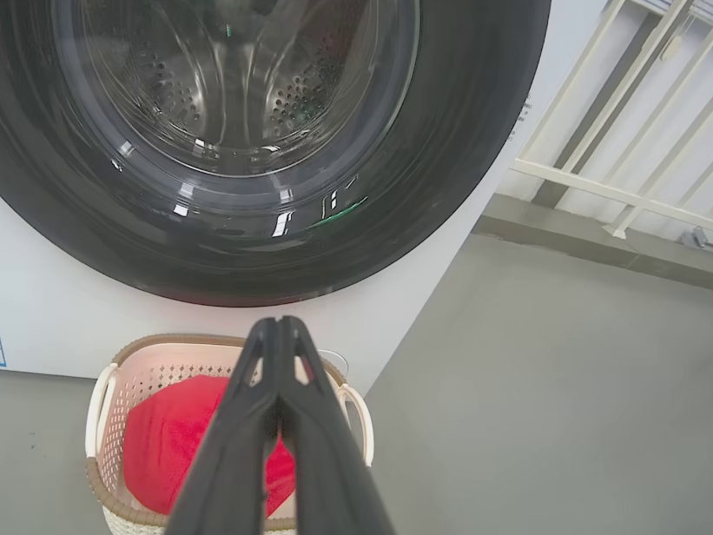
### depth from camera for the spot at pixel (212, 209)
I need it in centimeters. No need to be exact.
It's roughly 43 centimeters from the lens.

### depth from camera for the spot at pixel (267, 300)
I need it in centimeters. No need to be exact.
It's roughly 46 centimeters from the lens.

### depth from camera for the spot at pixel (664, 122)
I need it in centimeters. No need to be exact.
It's roughly 155 centimeters from the lens.

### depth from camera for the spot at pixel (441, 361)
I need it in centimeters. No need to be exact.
It's roughly 93 centimeters from the lens.

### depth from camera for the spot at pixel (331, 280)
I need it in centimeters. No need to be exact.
It's roughly 47 centimeters from the lens.

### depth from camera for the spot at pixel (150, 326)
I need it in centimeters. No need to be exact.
It's roughly 50 centimeters from the lens.

